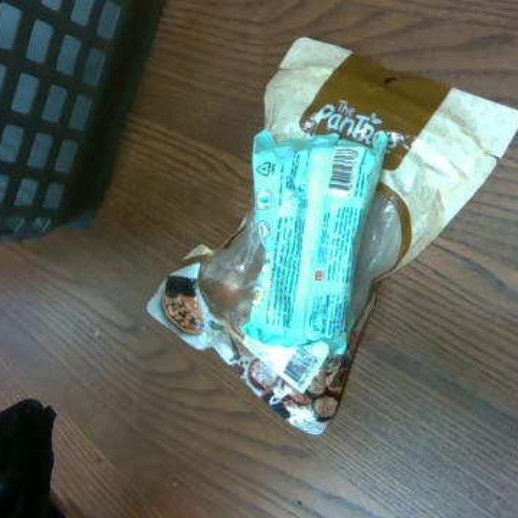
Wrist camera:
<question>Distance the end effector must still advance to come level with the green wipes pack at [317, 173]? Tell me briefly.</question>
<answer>0.181 m.</answer>
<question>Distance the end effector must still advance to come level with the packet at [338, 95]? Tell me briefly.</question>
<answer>0.225 m.</answer>
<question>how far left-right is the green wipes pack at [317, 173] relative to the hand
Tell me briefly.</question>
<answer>0.009 m to the right or so.</answer>
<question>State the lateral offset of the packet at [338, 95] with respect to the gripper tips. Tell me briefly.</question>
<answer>From here, 0.023 m to the right.</answer>
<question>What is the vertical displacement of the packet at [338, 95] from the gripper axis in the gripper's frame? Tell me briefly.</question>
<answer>Should be 0.043 m up.</answer>
